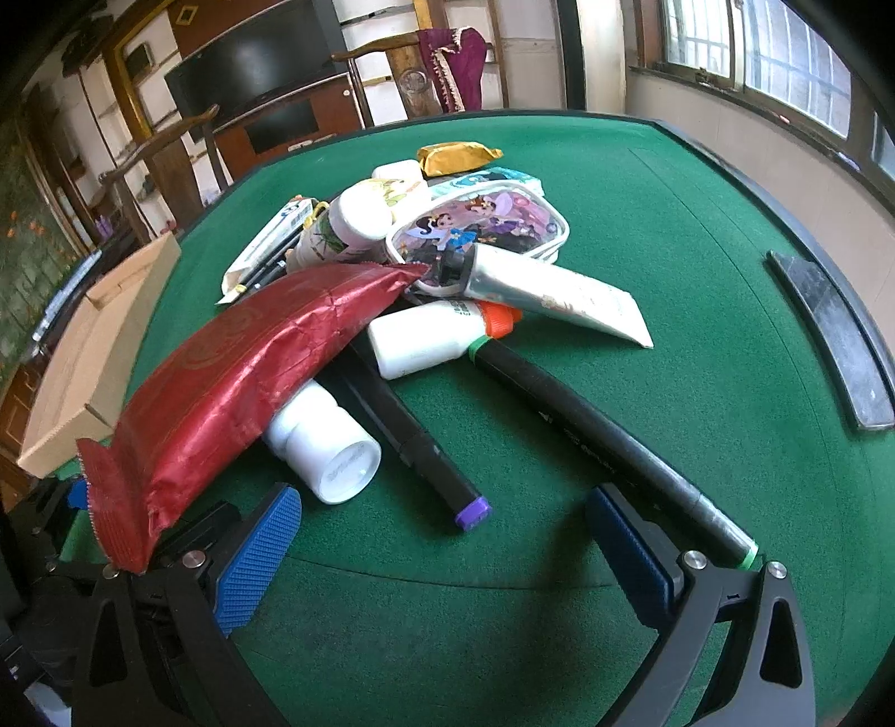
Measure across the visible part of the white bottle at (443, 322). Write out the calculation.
Physical size ≈ 2.7 cm
Endpoints: (437, 301), (455, 359)
Size in the image = sqrt((455 - 437)^2 + (359 - 301)^2) = 61 px
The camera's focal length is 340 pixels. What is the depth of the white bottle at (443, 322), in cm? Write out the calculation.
Depth = focal length * physical size / size in the image = 340 * 2.7 / 61 = 15.0 cm
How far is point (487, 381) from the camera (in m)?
0.16
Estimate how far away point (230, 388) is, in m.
0.10
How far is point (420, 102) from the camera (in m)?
0.82
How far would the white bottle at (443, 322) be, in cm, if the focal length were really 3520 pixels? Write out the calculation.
Depth = focal length * physical size / size in the image = 3520 * 2.7 / 61 = 155.8 cm
